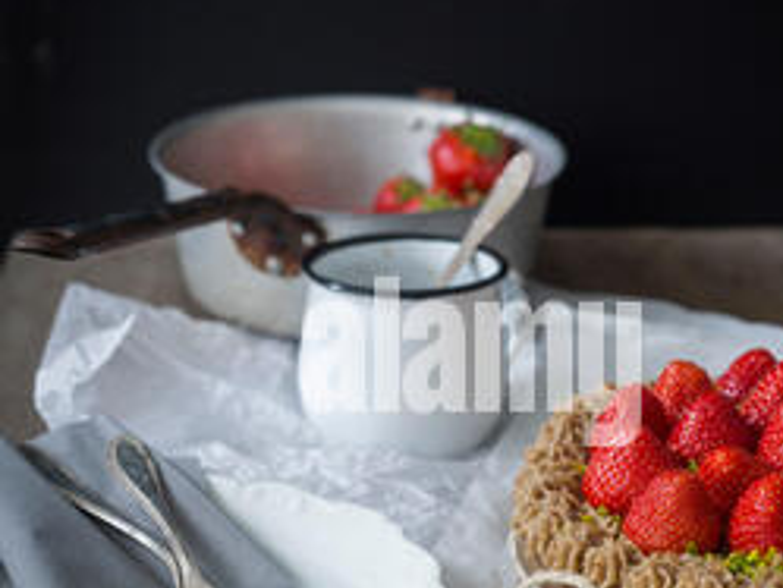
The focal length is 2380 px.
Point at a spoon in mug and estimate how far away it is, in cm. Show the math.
Pixel: (492, 212)
Endpoints: (441, 284), (533, 155)
Apparent size = sqrt((533 - 441)**2 + (284 - 155)**2) = 158 px
Actual size ~ 7.7 cm
Distance = focal length * actual size / apparent size = 2380 * 7.7 / 158 = 116.0 cm
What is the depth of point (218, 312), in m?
1.275
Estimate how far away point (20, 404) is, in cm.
117.2
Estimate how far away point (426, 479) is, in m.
1.110
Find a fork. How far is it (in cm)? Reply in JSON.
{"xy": [190, 580], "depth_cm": 92.8}
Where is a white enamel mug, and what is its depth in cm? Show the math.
Pixel: (404, 344)
Endpoints: (360, 237), (448, 454)
Apparent size = sqrt((448 - 360)**2 + (454 - 237)**2) = 234 px
Actual size ~ 10.9 cm
Distance = focal length * actual size / apparent size = 2380 * 10.9 / 234 = 110.9 cm
